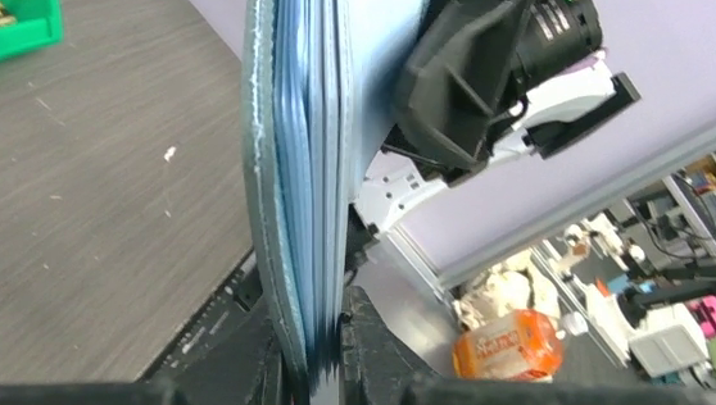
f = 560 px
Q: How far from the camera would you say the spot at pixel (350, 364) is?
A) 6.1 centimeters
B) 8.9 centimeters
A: B)
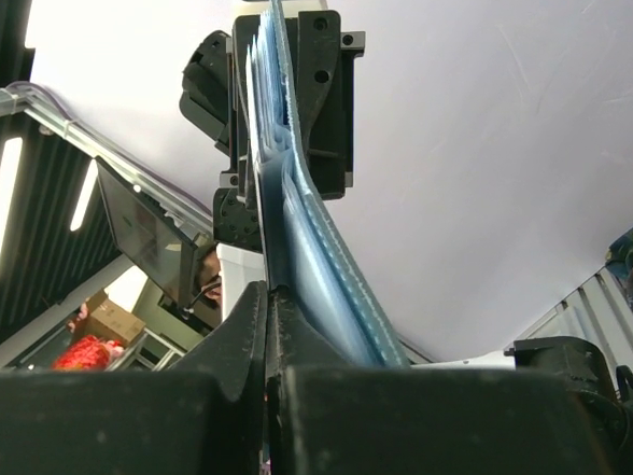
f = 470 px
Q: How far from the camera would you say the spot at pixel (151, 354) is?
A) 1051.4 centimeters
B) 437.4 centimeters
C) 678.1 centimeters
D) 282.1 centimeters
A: B)
